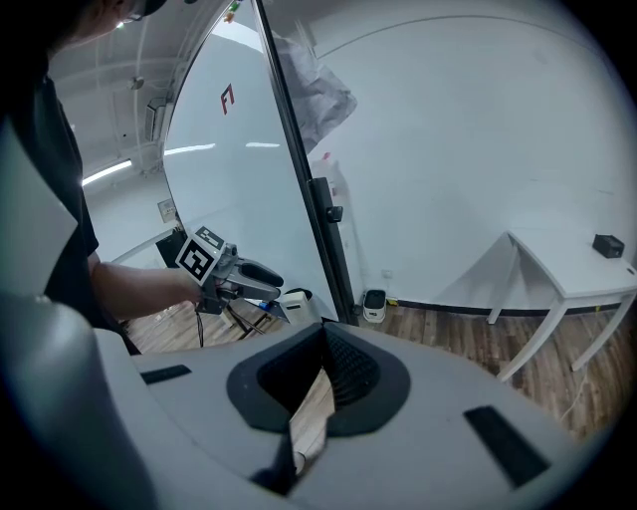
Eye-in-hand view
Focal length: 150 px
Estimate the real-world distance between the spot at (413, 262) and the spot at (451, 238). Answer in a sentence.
Measured point to point, the spot at (413, 262) and the spot at (451, 238) are 32.4 centimetres apart.
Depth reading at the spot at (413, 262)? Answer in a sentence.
The distance between the camera and the spot at (413, 262) comes out to 103.6 centimetres.
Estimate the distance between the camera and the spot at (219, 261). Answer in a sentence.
Along the camera's viewing axis, the spot at (219, 261) is 23.5 centimetres out.
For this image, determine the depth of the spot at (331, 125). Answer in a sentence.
From where the picture was taken, the spot at (331, 125) is about 19.1 centimetres away.
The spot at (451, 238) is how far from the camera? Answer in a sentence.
The distance between the lens and the spot at (451, 238) is 81.3 centimetres.
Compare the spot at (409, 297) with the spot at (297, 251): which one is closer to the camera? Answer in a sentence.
Depth-wise, of the spot at (409, 297) and the spot at (297, 251), the nearer is the spot at (297, 251).
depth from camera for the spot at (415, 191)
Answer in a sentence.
From where the picture was taken, the spot at (415, 191) is about 82.1 centimetres away.
